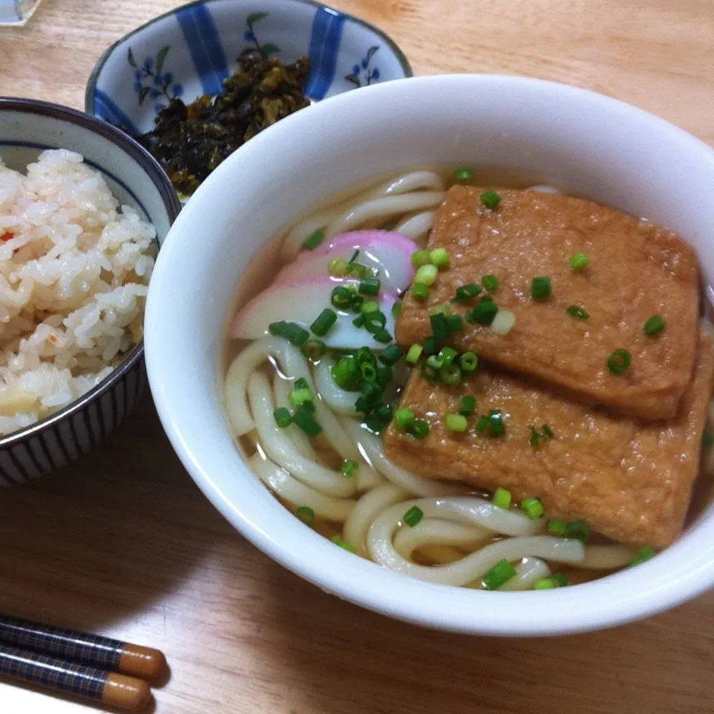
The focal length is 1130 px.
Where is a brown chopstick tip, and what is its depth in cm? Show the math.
Location: (125, 693)
Opposite edges: (104, 687), (150, 700)
Size in the image = sqrt((150 - 104)^2 + (700 - 687)^2) = 48 px
Physical size ≈ 1.3 cm
Depth = focal length * physical size / size in the image = 1130 * 1.3 / 48 = 30.6 cm
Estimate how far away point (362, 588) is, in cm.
27.3
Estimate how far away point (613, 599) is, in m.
0.27
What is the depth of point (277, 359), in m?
0.35
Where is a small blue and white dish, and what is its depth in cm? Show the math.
Location: (217, 47)
Opposite edges: (89, 77), (388, 37)
Size in the image = sqrt((388 - 89)^2 + (77 - 37)^2) = 302 px
Physical size ≈ 12.2 cm
Depth = focal length * physical size / size in the image = 1130 * 12.2 / 302 = 45.6 cm
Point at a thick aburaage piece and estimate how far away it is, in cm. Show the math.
Location: (599, 288)
Opposite edges: (431, 233), (692, 349)
Size in the image = sqrt((692 - 431)^2 + (349 - 233)^2) = 286 px
Physical size ≈ 8.2 cm
Depth = focal length * physical size / size in the image = 1130 * 8.2 / 286 = 32.4 cm
